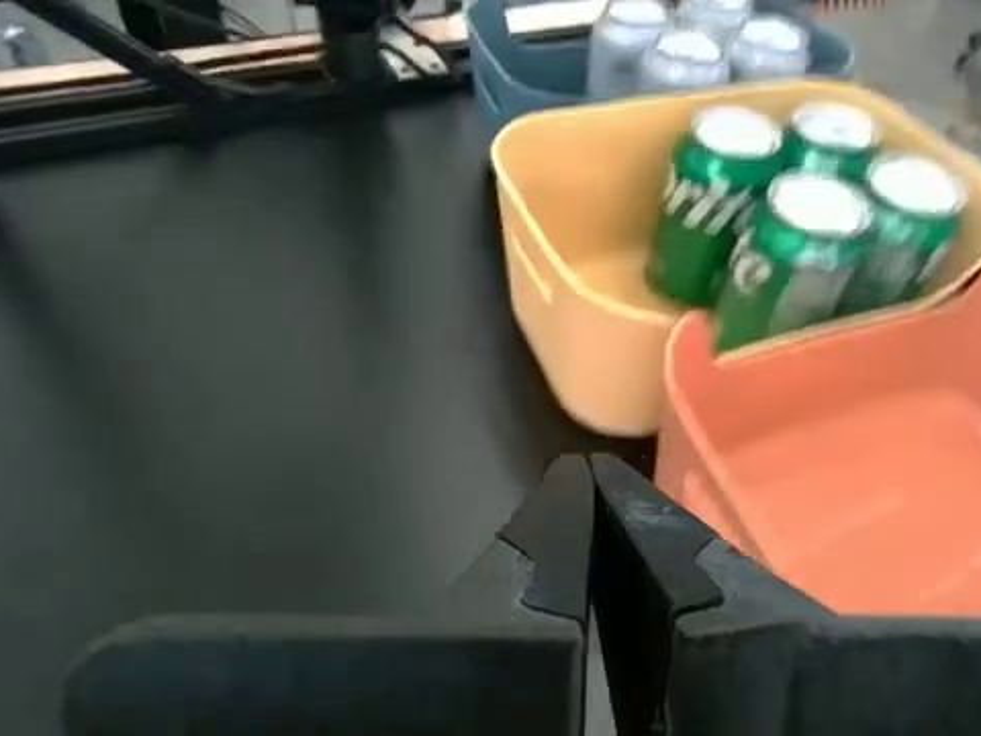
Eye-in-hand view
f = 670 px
Input: After going 60 cm forward, am I still short of the green soda can seen at column 800, row 252? (Y/N)
Output: N
Input: From the wrist camera, does the orange bin seen at column 916, row 452 show up left or right of the gripper?
Output: right
Input: Is the tool tip left of the green soda can seen at column 800, row 252? (Y/N)
Output: Y
